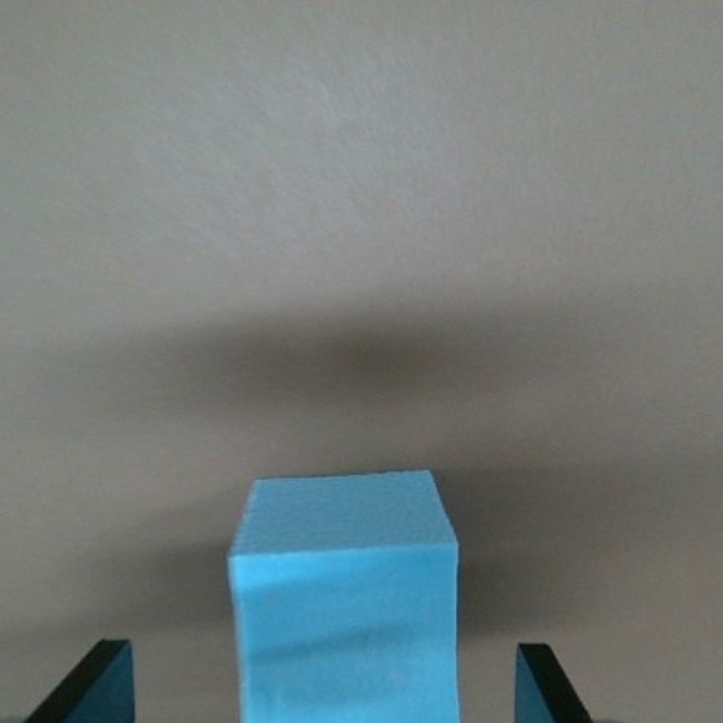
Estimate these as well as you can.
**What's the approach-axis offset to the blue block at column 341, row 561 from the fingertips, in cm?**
0.8 cm.

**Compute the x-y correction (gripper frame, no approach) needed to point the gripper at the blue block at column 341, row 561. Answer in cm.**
Right by 0.3 cm, up by 2.2 cm.

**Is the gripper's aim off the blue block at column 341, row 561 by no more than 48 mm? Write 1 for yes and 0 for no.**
1

